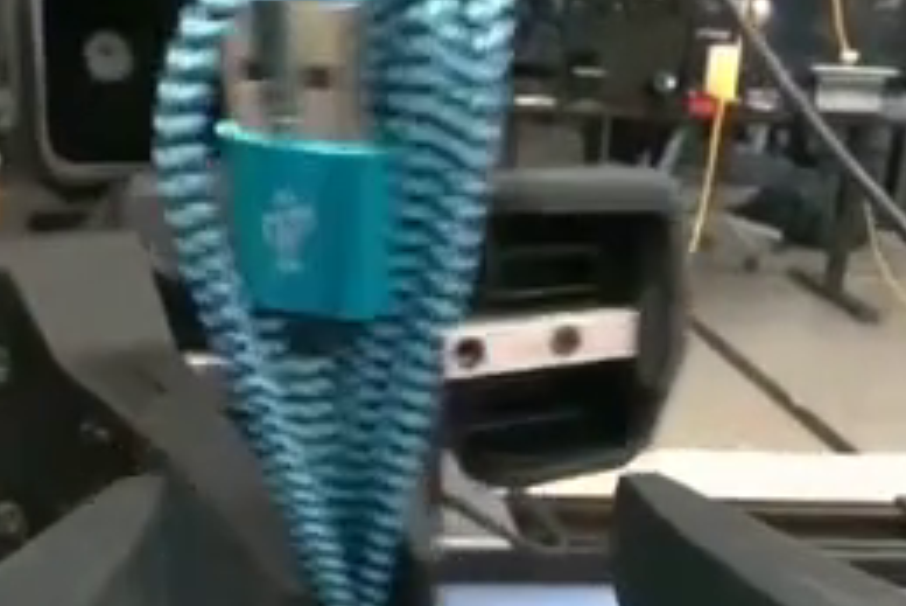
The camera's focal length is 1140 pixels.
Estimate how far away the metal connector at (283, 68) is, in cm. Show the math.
True size ≈ 1.2 cm
Endpoints: (229, 68), (362, 68)
Apparent size = 362 - 229 = 133 px
Depth = focal length * true size / apparent size = 1140 * 1.2 / 133 = 10.3 cm
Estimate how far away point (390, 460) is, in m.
0.11
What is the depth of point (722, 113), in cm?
354.3
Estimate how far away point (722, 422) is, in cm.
288.8
